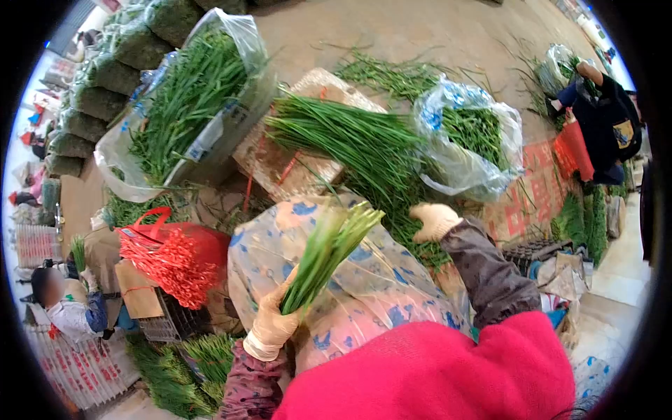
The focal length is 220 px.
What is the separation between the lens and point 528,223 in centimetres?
83.6

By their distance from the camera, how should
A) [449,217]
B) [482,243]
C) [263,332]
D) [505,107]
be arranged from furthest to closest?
[505,107] → [449,217] → [482,243] → [263,332]

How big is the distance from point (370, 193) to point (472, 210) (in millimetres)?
518

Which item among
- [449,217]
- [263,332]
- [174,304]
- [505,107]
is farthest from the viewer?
[174,304]

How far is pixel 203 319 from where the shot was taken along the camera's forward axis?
892 mm

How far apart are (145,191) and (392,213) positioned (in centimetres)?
84.3

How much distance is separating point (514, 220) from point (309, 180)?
108.7 centimetres

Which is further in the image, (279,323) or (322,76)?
(322,76)

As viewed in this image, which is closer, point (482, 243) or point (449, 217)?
point (482, 243)

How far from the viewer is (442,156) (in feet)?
2.093

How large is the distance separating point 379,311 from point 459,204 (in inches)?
30.52

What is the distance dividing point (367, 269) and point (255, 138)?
0.523m

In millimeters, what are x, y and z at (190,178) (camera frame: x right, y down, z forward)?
(-401, -97, 517)

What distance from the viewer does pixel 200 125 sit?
41.8cm

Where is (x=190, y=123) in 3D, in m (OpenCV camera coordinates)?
(-0.340, -0.216, 0.409)

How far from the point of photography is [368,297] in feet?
1.076

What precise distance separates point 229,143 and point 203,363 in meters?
1.046

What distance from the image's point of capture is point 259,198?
3.022 ft

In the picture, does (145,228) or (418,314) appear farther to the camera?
(145,228)

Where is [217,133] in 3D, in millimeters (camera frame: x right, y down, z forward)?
(-264, -185, 428)

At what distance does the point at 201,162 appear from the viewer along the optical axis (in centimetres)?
51.8

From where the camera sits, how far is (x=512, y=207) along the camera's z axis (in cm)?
83.7

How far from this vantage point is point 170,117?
0.428 metres
